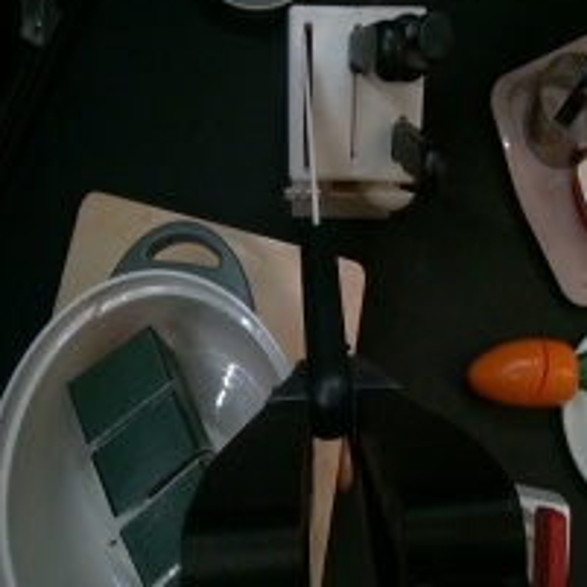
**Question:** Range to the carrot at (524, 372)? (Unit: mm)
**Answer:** Somewhere near 283 mm.

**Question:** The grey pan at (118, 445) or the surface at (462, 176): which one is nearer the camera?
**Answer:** The grey pan at (118, 445) is closer.

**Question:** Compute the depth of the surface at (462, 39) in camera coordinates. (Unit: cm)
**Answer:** Approximately 35.5 cm.

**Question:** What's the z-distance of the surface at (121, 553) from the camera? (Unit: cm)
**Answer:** The camera is 20.0 cm from the surface at (121, 553).

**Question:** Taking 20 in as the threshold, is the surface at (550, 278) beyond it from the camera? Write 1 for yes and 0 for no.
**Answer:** 0

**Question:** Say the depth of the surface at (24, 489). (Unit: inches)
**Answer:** I'd say 6.7 in.

